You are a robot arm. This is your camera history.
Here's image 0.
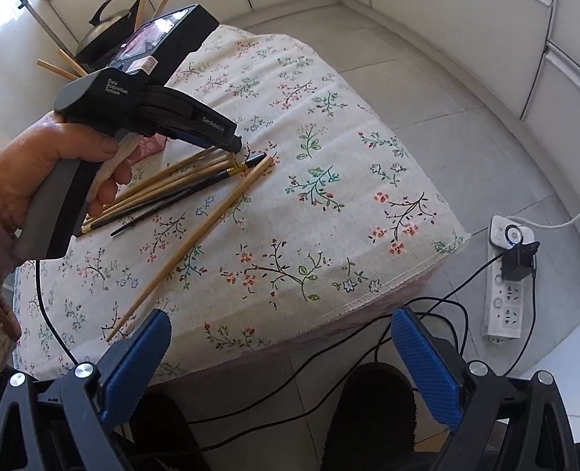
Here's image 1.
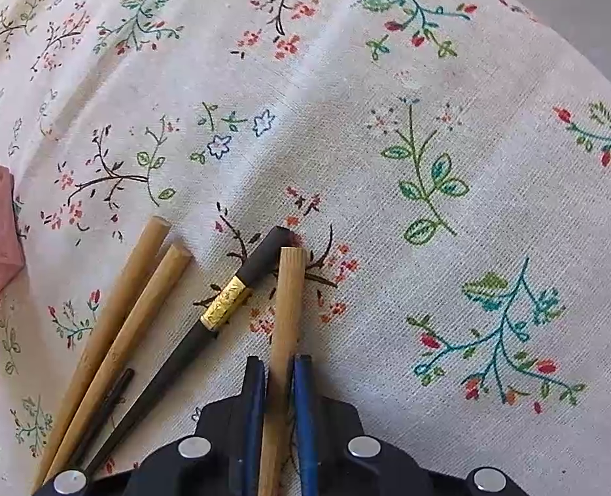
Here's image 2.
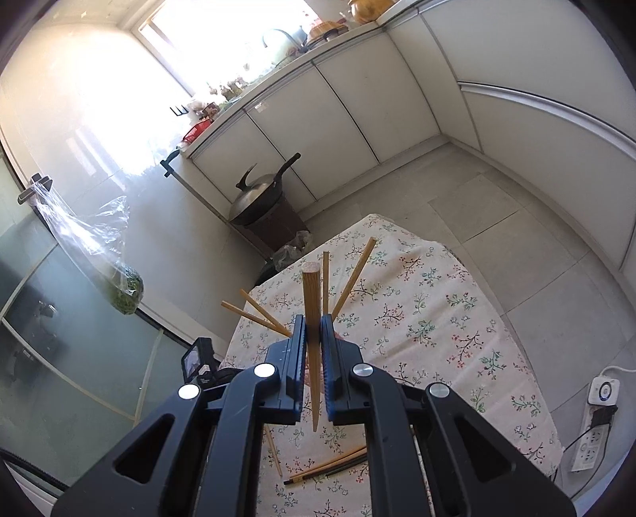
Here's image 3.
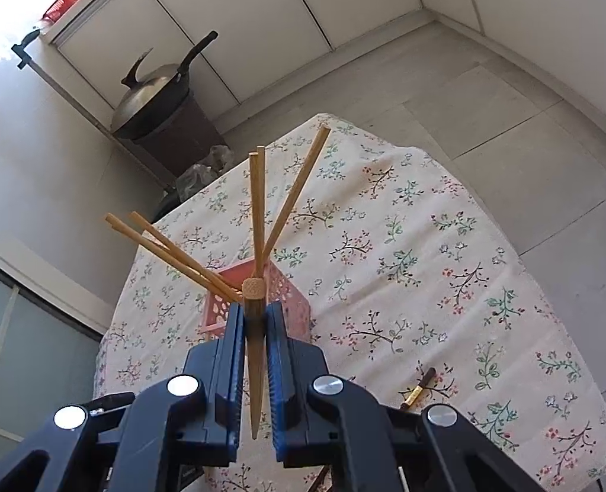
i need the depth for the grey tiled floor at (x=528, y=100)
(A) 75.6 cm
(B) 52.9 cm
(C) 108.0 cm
A
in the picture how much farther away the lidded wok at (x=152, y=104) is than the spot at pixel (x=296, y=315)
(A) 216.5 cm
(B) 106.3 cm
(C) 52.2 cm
C
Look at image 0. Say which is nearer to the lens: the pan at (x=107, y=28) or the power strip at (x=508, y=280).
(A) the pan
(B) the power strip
B
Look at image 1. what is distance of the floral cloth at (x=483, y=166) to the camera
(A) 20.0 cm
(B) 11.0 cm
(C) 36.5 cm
B
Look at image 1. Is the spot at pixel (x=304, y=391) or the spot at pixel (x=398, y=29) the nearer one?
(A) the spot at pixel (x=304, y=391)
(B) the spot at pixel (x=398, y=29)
A
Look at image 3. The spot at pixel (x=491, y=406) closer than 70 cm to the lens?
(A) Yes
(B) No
A
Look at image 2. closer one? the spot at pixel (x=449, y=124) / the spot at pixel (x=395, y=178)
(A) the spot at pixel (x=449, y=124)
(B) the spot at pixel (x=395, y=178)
A
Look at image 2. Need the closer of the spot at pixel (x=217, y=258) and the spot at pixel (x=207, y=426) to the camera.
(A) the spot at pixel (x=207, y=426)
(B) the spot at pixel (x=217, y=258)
A
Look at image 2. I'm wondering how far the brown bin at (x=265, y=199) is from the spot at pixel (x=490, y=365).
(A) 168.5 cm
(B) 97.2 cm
B
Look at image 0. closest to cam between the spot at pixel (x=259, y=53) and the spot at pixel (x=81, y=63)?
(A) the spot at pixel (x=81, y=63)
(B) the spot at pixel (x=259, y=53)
B
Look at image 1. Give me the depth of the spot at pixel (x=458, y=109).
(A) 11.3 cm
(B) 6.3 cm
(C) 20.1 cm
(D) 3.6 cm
A
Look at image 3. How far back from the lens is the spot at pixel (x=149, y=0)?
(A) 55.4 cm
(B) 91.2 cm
B
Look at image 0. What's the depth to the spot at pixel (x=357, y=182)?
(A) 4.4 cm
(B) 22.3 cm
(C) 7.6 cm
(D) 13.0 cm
B
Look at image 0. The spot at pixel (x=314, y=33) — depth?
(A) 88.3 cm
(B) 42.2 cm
A
